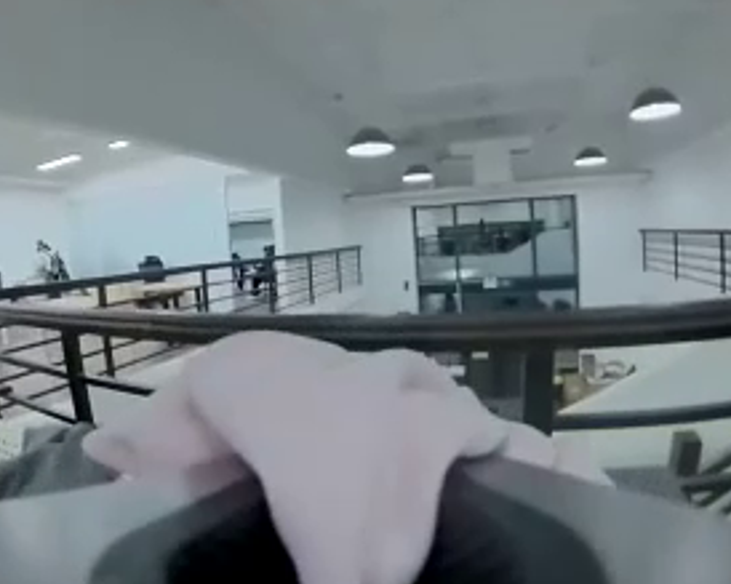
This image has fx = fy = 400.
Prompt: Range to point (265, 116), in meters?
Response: That's 4.401 m.

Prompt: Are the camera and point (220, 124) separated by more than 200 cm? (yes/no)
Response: yes

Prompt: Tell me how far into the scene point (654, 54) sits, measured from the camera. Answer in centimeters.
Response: Maybe 370.1 cm.

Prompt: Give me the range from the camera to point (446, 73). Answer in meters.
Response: I'd estimate 4.533 m.

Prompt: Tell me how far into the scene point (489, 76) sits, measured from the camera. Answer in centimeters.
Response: Approximately 457.9 cm.

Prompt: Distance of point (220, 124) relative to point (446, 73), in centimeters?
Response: The distance is about 284.5 cm.

